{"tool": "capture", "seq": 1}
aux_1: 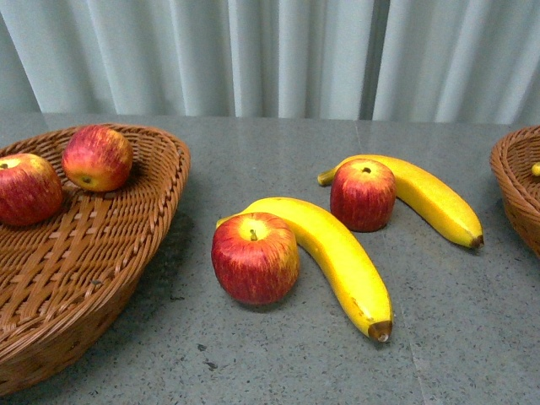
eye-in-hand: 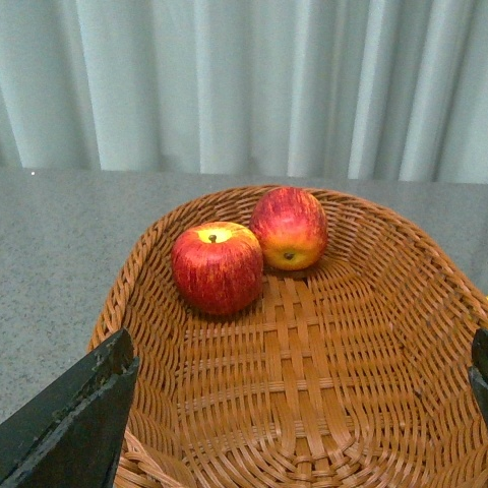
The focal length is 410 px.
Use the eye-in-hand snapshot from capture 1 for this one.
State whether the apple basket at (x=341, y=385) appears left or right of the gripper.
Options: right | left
right
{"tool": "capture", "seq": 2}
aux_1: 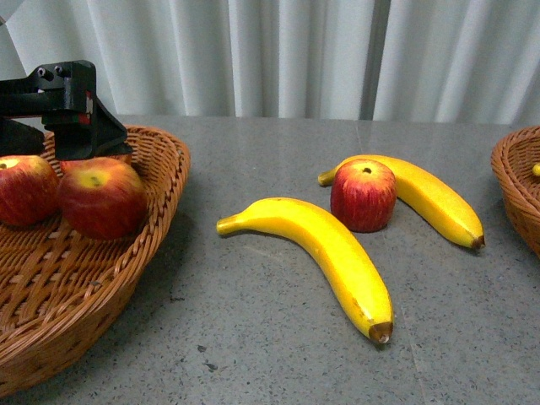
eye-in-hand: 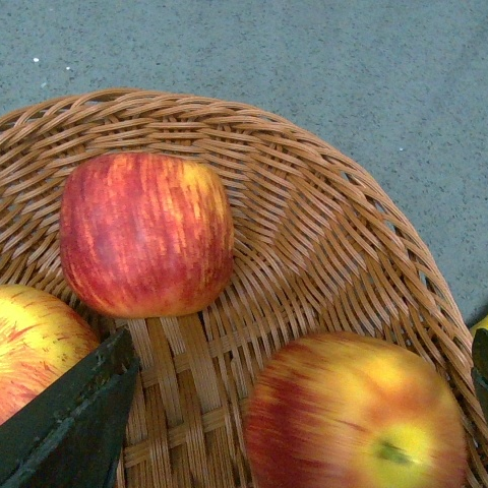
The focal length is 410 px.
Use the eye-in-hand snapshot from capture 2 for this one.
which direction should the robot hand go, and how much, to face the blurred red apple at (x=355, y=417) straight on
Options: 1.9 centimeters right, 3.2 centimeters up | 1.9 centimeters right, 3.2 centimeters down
1.9 centimeters right, 3.2 centimeters down
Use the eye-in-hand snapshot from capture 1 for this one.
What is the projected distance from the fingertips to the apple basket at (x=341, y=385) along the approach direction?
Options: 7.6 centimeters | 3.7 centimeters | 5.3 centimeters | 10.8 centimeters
10.8 centimeters
